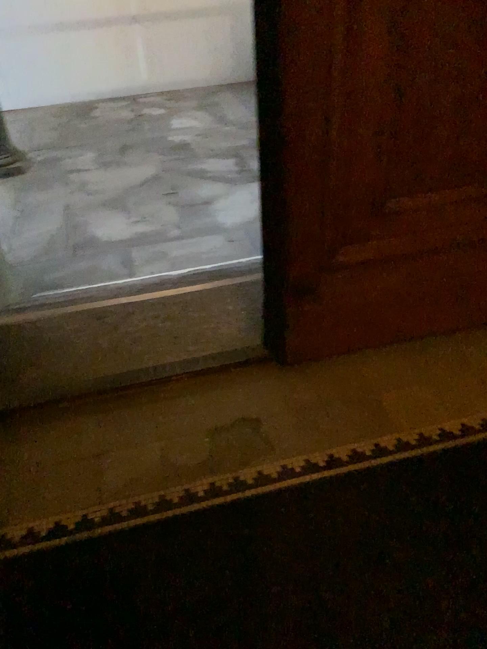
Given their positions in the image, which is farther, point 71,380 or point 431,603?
point 71,380

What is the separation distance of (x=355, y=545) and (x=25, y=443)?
1155mm

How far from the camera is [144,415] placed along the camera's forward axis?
1.96 m

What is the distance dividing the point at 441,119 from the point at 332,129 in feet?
1.23

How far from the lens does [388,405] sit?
193 cm

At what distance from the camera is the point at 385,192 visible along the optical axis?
1.80 meters

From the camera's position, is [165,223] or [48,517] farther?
[165,223]

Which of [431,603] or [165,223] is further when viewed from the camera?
[165,223]

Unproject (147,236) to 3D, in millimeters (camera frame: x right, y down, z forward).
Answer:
(-850, -730, 4797)

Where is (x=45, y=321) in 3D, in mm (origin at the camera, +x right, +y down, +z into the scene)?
(-899, 20, 2455)

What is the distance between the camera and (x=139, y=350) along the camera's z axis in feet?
7.28

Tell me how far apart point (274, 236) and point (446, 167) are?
62 centimetres

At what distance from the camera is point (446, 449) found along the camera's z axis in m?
1.76

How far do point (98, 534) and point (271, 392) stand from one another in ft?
2.55

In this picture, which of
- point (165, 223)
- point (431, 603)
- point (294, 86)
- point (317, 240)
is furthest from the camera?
point (165, 223)

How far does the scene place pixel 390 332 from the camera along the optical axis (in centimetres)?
214

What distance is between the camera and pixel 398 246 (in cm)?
193

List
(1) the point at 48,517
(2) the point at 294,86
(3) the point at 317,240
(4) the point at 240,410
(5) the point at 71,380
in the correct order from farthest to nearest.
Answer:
(5) the point at 71,380 → (4) the point at 240,410 → (3) the point at 317,240 → (1) the point at 48,517 → (2) the point at 294,86

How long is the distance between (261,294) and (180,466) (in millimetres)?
810

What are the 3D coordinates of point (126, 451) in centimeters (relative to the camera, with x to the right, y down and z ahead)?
(-39, 45, 183)

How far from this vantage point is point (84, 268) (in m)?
4.31

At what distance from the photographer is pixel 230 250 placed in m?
4.38

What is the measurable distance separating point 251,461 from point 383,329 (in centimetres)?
76
